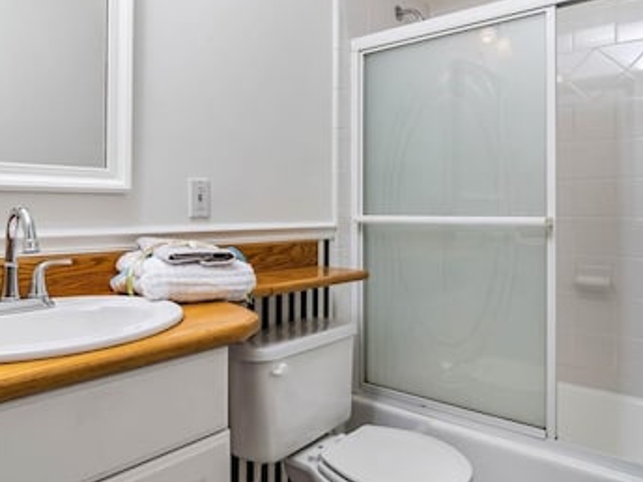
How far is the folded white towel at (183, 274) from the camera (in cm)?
120.9
